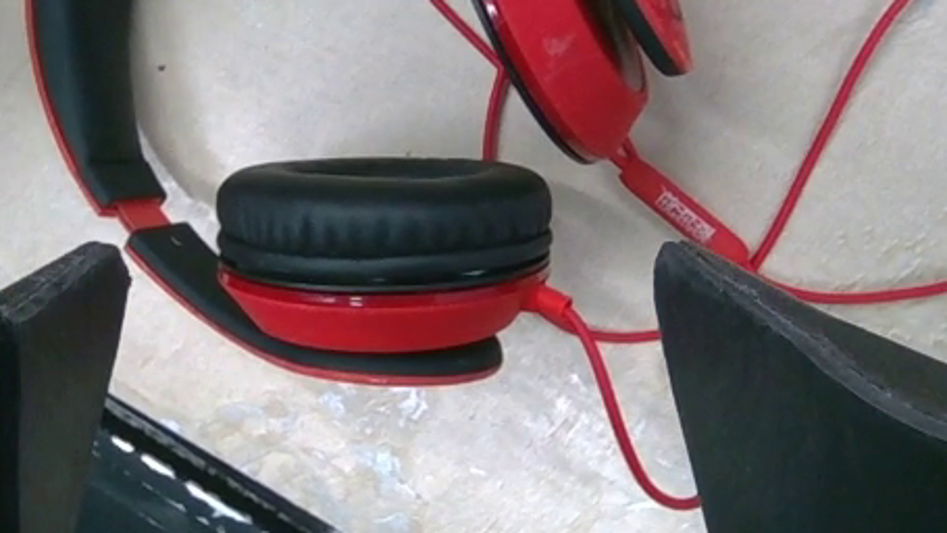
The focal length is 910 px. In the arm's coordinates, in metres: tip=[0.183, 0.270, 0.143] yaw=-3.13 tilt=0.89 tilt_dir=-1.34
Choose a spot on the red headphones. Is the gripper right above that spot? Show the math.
Red headphones: pixel (371, 277)
Where the gripper would land: (449, 230)
Error right in the picture ≈ -0.016 m
Error up in the picture ≈ -0.010 m
Picture right, in the arm's axes = (cos(yaw), sin(yaw)) = (cos(-3.13), sin(-3.13)) = (-1.000, -0.012)
Picture up, in the arm's axes = (-sin(yaw), cos(yaw)) = (0.012, -1.000)
Move = error right · picture right + error up · picture up = -0.016 · (-1.000, -0.012) + (-0.010) · (0.012, -1.000) = (0.016, 0.010) m
Target = tip + move = (0.183, 0.270) + (0.016, 0.010) = (0.199, 0.280) m
Distance to move = √(0.016² + 0.010²) = 0.019 m
Lined up (within 0.02 m)? 0.019 < 0.02, so yes
